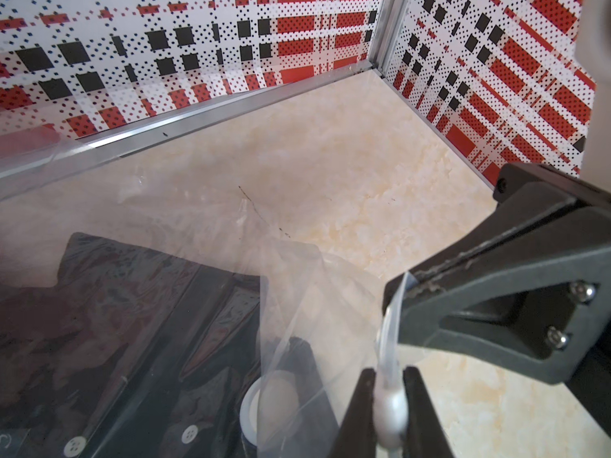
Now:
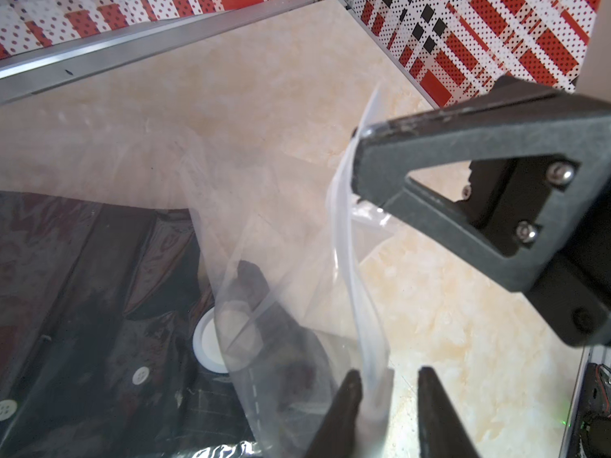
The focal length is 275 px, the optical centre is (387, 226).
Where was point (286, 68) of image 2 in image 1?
[331, 126]
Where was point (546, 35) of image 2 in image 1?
[562, 91]
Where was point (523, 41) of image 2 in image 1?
[540, 97]
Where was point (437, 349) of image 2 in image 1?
[469, 390]
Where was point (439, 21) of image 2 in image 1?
[463, 83]
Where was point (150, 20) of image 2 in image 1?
[227, 94]
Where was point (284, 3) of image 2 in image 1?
[330, 76]
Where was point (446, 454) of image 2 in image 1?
on the gripper
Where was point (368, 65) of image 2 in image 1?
[399, 122]
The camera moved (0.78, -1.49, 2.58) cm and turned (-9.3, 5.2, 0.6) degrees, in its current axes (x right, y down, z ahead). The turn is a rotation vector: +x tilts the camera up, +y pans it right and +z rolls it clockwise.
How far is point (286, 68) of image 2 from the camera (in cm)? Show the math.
Match in image 1: (331, 126)
Lens distortion: small, but non-square pixels can throw off triangulation
Depth by eye ≈ 38.9 cm
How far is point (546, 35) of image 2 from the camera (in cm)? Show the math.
Match in image 1: (562, 91)
Lens distortion: small, but non-square pixels can throw off triangulation
Depth by eye ≈ 40.6 cm
